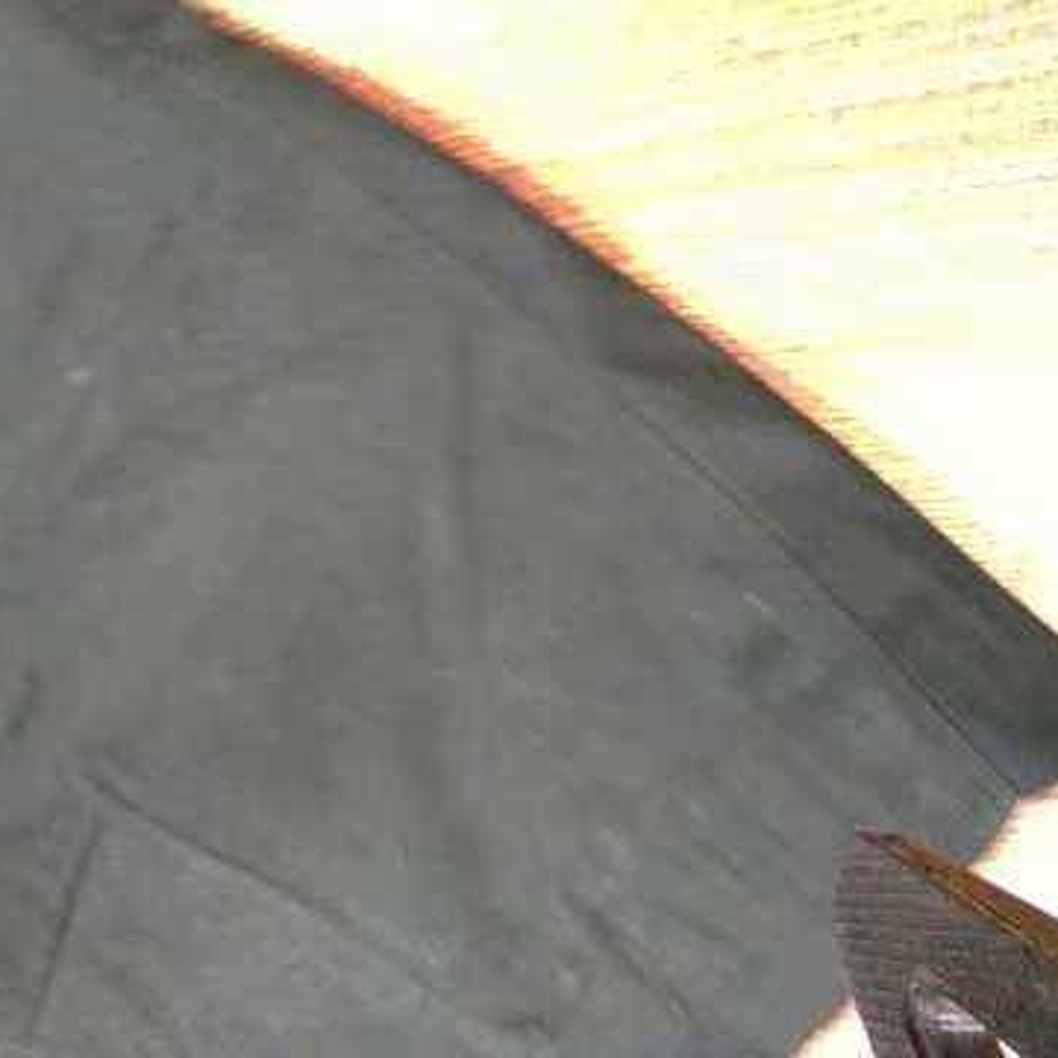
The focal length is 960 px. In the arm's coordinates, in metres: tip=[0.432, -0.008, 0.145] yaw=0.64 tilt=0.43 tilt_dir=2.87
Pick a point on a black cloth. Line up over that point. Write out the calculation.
Black cloth: at (124, 504)
Spot straight below the gripper: (565, 612)
Error right in the image: about -0.128 m
Error up in the image: about 0.023 m
Image right, in the arm's axes = (cos(yaw), sin(yaw)) = (cos(0.64), sin(0.64)) = (0.802, 0.597)
Image up, in the arm's axes = (-sin(yaw), cos(yaw)) = (-0.597, 0.802)
Move = error right * image right + error up * image up = -0.128 * (0.802, 0.597) + 0.023 * (-0.597, 0.802) = (-0.116, -0.058) m
New position = tip + move = (0.432, -0.008) + (-0.116, -0.058) = (0.316, -0.066) m
Distance to move = sqrt((-0.116)^2 + (-0.058)^2) = 0.130 m
Lined up already (within 0.02 m)? 0.130 >= 0.02, so no
